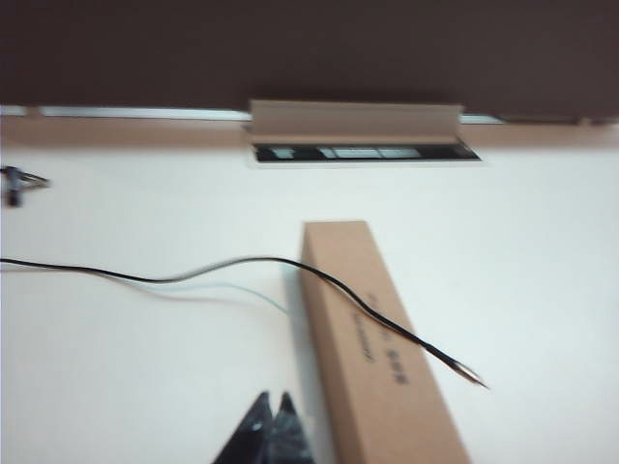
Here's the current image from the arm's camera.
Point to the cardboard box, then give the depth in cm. (372, 337), 33.2cm
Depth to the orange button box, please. not in the image
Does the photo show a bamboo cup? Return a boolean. false
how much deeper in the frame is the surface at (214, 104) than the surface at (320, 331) 35.4cm
